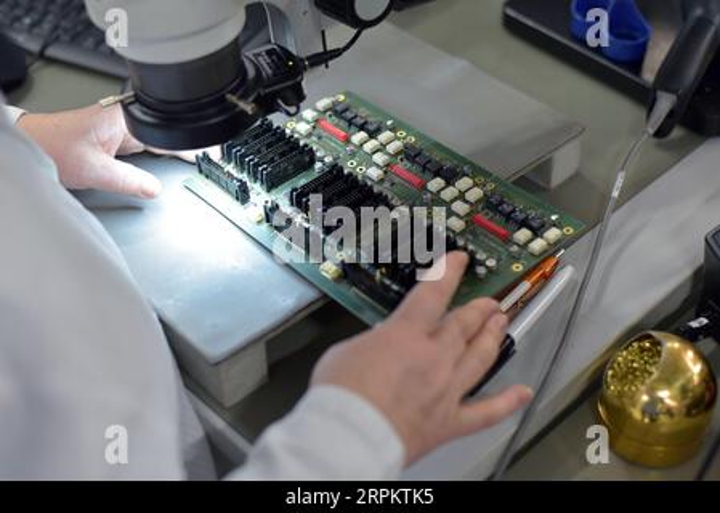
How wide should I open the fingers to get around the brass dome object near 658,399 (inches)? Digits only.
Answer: 3.0
